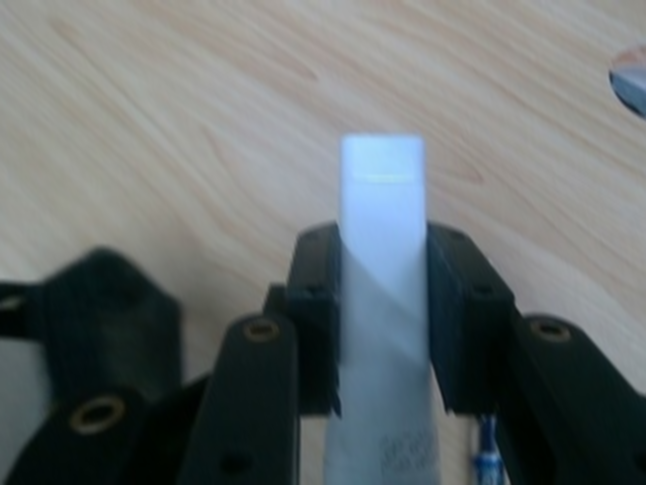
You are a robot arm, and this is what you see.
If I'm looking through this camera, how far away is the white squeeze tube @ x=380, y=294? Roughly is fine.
4 inches
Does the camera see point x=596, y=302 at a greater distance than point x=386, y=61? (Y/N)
N
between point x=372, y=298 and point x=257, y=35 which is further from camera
point x=257, y=35
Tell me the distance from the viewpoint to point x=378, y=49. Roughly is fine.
9 inches
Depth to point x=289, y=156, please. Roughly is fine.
8 inches
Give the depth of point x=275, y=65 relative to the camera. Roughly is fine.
9 inches
